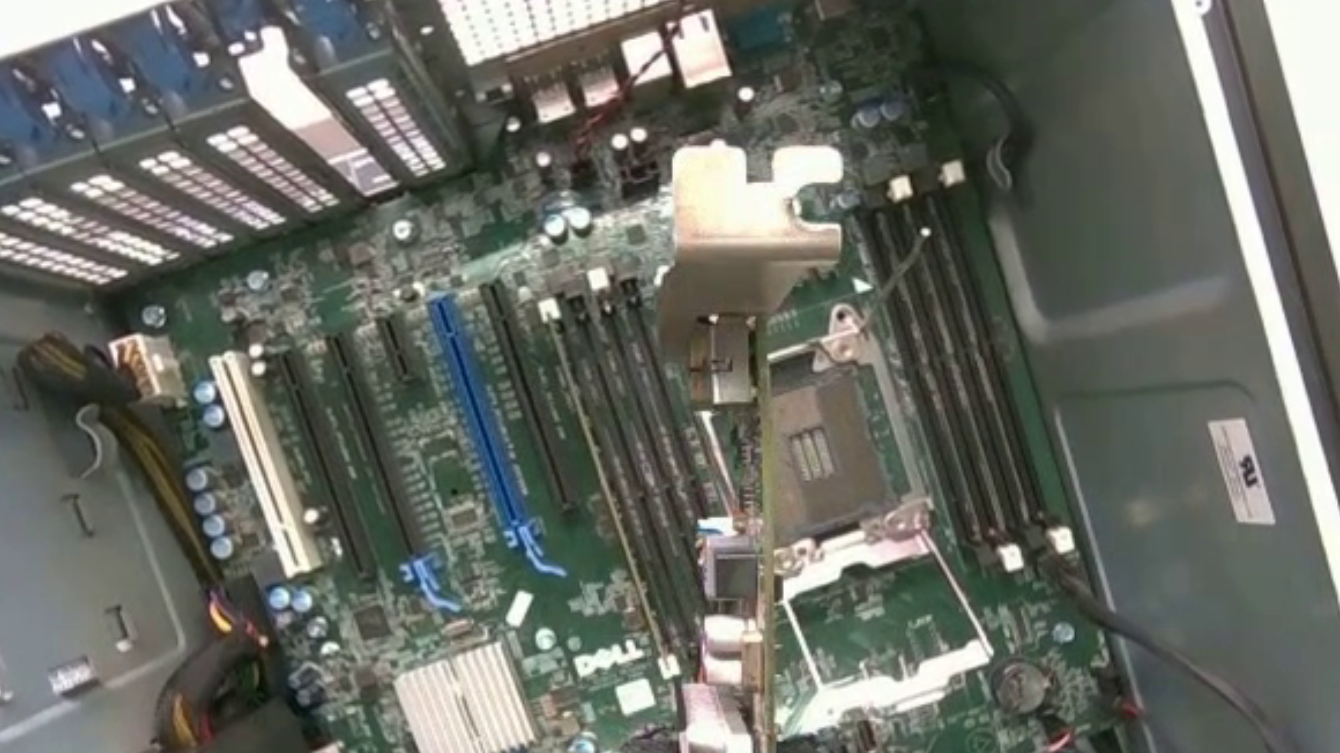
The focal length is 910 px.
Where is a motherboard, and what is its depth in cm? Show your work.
Pixel: (458, 470)
Endpoints: (269, 602), (1012, 340)
Size in pixels = √((1012 − 269)² + (602 − 340)²) = 788 px
Physical size ≈ 30.2 cm
Distance from the camera = focal length × physical size / size in pixels = 910 × 30.2 / 788 = 34.9 cm
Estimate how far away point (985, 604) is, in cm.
35.8
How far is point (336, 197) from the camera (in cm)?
32.4
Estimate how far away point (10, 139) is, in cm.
22.6
